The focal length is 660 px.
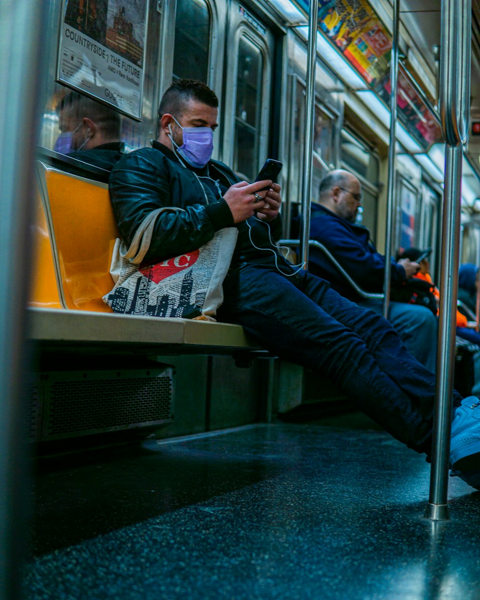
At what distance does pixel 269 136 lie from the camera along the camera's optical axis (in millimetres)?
4223

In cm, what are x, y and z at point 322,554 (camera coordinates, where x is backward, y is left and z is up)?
(-134, -17, -51)

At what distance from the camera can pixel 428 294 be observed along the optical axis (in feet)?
13.3

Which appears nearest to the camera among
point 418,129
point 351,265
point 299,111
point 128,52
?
point 128,52

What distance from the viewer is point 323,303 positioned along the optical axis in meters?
2.52

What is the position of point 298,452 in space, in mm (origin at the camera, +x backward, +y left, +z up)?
(-2791, -246, -642)

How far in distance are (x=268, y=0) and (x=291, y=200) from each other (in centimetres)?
125

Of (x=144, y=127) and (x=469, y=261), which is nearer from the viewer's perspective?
(x=144, y=127)

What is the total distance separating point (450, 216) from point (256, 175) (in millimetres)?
2529

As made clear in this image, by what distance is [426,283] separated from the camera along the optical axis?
405 cm

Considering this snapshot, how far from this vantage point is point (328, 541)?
143cm

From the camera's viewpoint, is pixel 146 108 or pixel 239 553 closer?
pixel 239 553

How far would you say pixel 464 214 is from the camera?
436 inches

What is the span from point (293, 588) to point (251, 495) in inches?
29.5

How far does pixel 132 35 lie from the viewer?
2850 millimetres

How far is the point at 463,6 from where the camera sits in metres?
1.67

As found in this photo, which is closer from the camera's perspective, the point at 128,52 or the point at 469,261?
the point at 128,52

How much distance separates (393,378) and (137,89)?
65.9 inches

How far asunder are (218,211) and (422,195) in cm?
666

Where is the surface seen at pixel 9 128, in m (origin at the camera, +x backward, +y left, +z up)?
(-0.73, 0.25, 0.19)

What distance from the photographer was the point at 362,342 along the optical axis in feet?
7.05

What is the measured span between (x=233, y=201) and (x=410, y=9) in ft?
11.1

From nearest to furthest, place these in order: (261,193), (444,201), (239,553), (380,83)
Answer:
1. (239,553)
2. (444,201)
3. (261,193)
4. (380,83)
